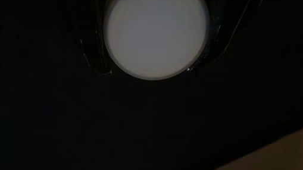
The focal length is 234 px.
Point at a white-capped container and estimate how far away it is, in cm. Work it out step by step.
Location: (155, 27)
Edge pixels: (104, 16), (209, 16)
Size in the image = 209 - 104 = 105 px
Actual size: about 3.3 cm
Depth = focal length * actual size / size in the image = 234 * 3.3 / 105 = 7.4 cm
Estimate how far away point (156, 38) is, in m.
0.077
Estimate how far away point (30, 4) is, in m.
0.630
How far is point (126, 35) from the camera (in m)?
0.076
